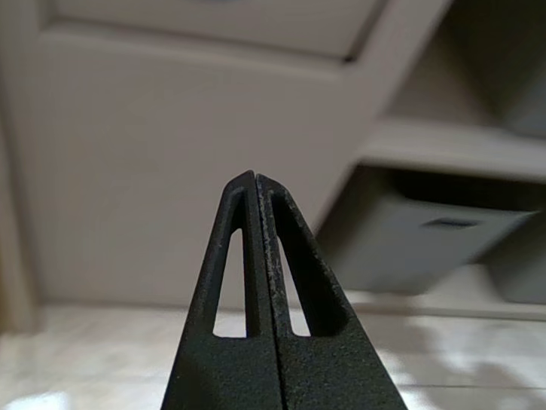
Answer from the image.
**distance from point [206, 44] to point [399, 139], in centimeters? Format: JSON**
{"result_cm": 30.2}

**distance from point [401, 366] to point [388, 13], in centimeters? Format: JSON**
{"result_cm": 70.8}

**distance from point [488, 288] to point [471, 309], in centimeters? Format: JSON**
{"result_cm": 6.9}

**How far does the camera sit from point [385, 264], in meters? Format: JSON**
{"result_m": 0.890}

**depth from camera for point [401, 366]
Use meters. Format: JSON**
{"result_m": 0.957}

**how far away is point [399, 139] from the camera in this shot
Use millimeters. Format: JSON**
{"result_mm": 651}

